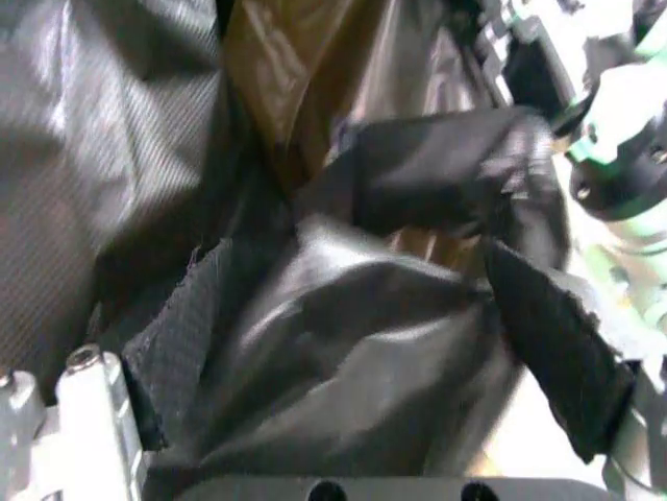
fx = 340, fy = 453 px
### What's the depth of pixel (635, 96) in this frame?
187mm

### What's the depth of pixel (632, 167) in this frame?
201mm

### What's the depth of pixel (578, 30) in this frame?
190mm

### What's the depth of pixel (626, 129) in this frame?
194mm

